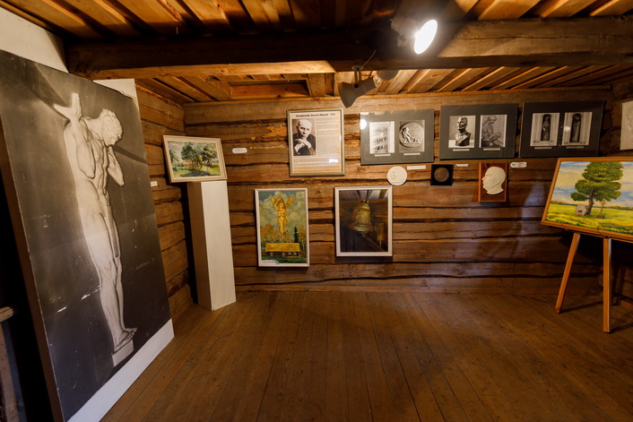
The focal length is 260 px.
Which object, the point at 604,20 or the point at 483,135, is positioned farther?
the point at 483,135

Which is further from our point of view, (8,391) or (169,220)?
(169,220)

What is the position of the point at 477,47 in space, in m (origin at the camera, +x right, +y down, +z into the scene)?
(1.06, -1.08, 1.68)

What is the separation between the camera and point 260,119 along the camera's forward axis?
3.42 metres

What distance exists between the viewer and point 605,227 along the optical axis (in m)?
2.62

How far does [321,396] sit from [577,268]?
380 cm

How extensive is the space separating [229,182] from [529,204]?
13.2ft

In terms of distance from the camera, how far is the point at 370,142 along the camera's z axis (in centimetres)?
337

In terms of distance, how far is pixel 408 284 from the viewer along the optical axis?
3.62m

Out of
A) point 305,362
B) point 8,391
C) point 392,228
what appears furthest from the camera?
point 392,228

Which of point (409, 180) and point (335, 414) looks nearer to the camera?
point (335, 414)

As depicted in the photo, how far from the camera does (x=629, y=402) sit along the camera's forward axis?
188 cm

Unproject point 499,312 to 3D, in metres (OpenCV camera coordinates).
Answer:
(2.18, 1.20, 3.08)

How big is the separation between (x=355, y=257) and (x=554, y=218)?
7.80 feet

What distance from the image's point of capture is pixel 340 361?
2348mm

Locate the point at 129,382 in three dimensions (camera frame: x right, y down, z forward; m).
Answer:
(-1.55, 1.42, 2.16)

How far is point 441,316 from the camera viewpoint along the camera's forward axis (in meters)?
3.02

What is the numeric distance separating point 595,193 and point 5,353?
16.4 ft

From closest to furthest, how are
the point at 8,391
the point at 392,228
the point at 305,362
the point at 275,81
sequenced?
the point at 8,391, the point at 305,362, the point at 275,81, the point at 392,228

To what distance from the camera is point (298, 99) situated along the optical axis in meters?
3.32

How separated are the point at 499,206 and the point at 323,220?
2357 millimetres

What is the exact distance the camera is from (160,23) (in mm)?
1672

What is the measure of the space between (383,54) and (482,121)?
7.35ft
